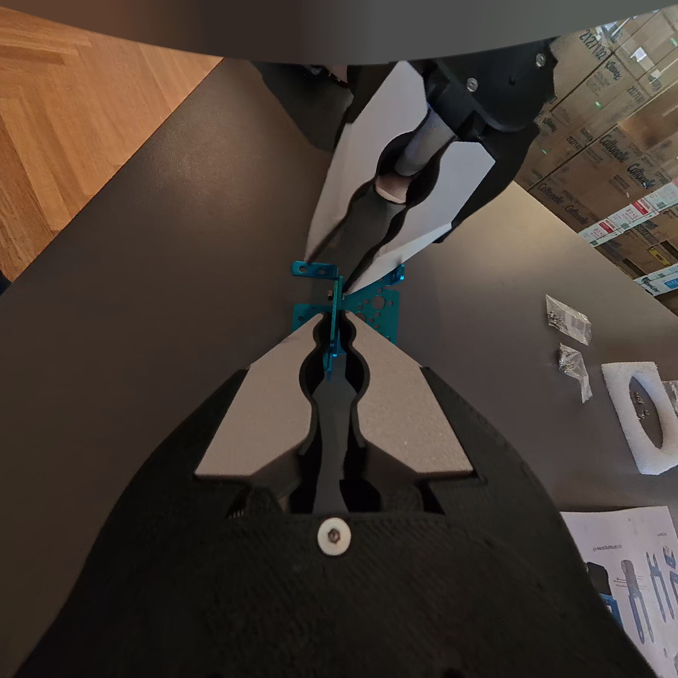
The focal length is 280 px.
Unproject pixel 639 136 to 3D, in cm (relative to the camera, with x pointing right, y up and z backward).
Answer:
(206.2, 138.9, -195.1)

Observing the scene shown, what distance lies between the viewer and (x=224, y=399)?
0.084 m

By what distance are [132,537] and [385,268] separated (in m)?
0.133

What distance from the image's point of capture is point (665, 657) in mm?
215

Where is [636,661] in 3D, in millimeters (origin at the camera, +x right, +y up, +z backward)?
(43, -46, -41)

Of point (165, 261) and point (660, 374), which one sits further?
point (660, 374)

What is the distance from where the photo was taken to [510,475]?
0.209ft

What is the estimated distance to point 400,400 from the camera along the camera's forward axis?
83 mm

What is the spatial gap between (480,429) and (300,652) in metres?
0.059

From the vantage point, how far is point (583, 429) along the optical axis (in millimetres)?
275

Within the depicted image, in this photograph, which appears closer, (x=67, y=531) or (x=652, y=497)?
(x=67, y=531)

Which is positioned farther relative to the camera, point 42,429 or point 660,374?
point 660,374

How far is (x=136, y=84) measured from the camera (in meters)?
1.361

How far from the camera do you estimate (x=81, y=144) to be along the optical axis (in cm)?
116.1

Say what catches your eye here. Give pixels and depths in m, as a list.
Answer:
- white foam block [638, 422]: 0.304 m
- printed sheet [631, 587]: 0.219 m
- blue metal bracket [334, 330]: 0.138 m
- flat blue perforated plate [378, 308]: 0.177 m
- dark table [147, 293]: 0.144 m

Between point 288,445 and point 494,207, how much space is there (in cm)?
37.7

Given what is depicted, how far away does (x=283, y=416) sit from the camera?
7.8 centimetres

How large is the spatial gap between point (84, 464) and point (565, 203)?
3.348m
